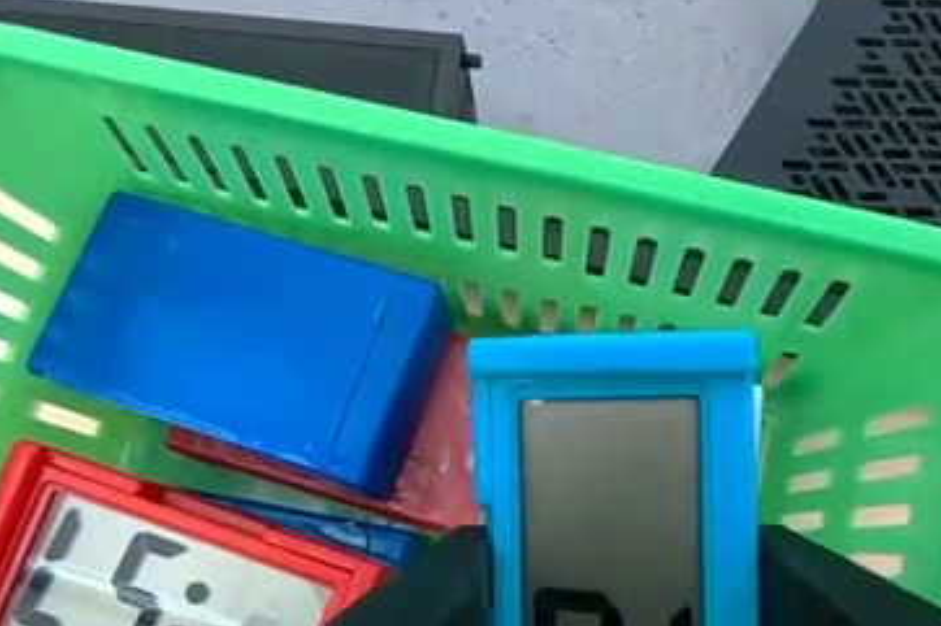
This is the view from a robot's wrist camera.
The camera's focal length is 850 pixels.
[request] Suppose two copies of the blue digital timer at 617,414 slid sideways at the same speed in opposite directions. Which way, right or left, is the one that exits the photo first going?
[reply] right
[request] To hide the blue digital timer at 617,414, which half of the photo should you cover, the left or right?
[reply] right
